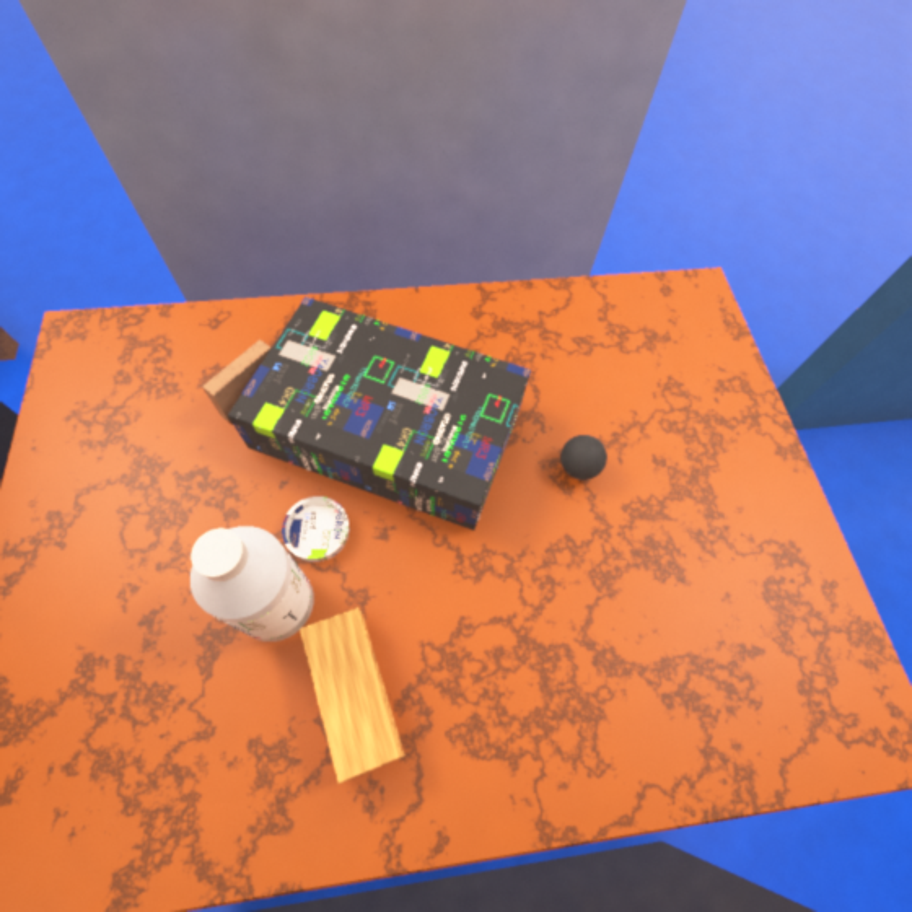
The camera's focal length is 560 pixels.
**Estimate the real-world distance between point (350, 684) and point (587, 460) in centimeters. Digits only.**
27

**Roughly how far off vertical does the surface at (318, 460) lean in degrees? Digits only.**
0

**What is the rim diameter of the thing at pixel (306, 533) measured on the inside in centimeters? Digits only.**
5

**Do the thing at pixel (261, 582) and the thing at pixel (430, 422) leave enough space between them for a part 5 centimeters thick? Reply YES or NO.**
YES

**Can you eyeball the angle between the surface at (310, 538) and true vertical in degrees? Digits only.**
90

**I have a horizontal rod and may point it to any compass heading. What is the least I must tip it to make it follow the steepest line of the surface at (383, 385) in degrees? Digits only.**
0

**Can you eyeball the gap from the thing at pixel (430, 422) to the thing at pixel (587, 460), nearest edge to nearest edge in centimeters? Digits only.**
5

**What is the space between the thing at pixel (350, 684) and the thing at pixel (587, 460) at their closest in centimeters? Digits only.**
22

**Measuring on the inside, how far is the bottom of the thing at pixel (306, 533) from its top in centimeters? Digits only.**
1

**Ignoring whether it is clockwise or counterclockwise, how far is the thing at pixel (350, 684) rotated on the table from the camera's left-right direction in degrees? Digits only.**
69

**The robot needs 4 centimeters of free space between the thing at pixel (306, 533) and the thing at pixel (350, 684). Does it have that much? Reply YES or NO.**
YES

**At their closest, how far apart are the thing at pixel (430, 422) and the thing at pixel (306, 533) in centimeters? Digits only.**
2

